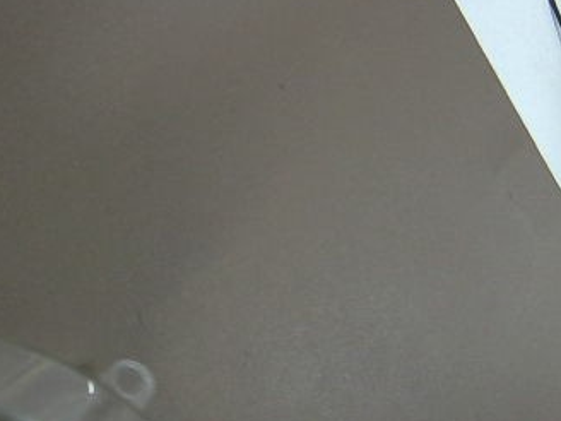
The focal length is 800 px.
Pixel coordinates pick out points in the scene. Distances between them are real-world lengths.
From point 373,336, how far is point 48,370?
0.127m

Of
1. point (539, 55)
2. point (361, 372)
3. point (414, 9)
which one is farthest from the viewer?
point (539, 55)

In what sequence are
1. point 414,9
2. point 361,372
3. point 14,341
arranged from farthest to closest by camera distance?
point 414,9 > point 361,372 > point 14,341

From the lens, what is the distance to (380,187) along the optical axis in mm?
317

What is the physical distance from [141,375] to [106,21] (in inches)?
4.48

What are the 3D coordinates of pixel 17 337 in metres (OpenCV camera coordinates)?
(-0.072, 0.035, 0.214)

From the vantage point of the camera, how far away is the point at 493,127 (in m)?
0.370

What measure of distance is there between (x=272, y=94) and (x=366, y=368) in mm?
104

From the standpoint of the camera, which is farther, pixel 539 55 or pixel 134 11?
pixel 539 55

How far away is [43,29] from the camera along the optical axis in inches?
9.43

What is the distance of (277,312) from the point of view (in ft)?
0.891

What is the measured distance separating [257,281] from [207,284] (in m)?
0.020

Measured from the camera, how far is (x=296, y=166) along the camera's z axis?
0.292 meters

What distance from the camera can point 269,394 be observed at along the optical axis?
26.2 centimetres

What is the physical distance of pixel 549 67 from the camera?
0.544 meters

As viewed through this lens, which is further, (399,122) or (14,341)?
(399,122)

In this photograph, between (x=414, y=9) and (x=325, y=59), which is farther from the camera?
(x=414, y=9)

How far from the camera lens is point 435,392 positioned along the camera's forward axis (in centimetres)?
30.9

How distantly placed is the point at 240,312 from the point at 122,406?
53 millimetres

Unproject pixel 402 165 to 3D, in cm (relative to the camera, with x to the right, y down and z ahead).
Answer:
(4.8, -1.8, 32.7)

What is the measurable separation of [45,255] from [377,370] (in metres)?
0.131

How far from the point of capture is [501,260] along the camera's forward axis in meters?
0.352

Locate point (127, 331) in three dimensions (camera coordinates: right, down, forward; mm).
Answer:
(-46, 36, 235)
